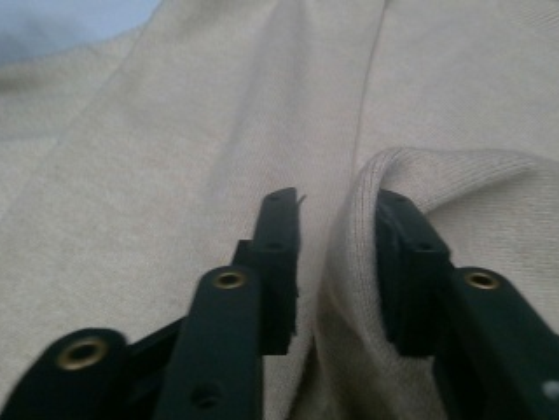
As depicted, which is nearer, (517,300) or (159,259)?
(517,300)

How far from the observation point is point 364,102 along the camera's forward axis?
0.21 metres

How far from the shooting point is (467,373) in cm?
6.3

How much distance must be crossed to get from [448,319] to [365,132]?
140 millimetres

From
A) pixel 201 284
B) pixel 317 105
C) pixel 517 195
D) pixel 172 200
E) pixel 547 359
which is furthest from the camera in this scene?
pixel 317 105

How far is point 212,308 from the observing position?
65 mm

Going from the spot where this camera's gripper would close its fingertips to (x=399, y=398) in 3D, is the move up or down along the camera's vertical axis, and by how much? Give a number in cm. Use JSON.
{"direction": "down", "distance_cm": 3.4}

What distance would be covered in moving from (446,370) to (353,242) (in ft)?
0.11

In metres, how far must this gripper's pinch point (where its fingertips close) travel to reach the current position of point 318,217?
0.05

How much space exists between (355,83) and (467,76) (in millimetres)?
70

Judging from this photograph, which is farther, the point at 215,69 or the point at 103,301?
the point at 215,69

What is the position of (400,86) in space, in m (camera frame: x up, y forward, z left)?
(0.073, 0.221, -0.072)

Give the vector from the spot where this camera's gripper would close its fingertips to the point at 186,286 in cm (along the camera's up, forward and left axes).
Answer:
(-2.1, 3.0, 5.0)

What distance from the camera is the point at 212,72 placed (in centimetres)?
23.8

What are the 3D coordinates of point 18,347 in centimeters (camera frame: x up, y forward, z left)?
(-4.5, 13.0, 8.6)

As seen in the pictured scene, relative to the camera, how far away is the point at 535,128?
0.632 ft

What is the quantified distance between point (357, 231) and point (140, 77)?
0.19 metres

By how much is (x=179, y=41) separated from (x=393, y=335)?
0.24 metres

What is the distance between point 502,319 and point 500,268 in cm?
8.1

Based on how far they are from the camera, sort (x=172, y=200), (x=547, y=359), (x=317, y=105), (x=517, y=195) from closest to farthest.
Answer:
1. (x=547, y=359)
2. (x=517, y=195)
3. (x=172, y=200)
4. (x=317, y=105)

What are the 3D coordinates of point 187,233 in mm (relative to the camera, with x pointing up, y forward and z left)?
(-10, 156, 37)

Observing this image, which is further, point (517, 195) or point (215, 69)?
point (215, 69)

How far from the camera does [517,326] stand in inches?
2.26

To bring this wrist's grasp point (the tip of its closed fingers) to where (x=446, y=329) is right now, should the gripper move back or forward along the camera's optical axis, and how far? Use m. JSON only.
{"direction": "back", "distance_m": 0.040}

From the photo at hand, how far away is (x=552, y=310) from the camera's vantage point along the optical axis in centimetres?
11.4

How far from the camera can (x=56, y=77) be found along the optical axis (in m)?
0.24

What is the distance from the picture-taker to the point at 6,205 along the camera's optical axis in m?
0.17
